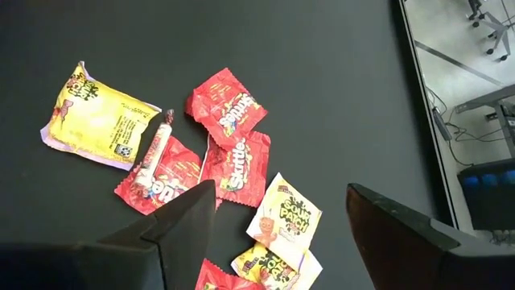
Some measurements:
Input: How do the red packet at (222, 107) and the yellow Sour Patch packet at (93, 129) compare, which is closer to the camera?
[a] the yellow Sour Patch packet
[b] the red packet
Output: [a] the yellow Sour Patch packet
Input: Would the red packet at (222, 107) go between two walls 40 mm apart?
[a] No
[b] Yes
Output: [a] No
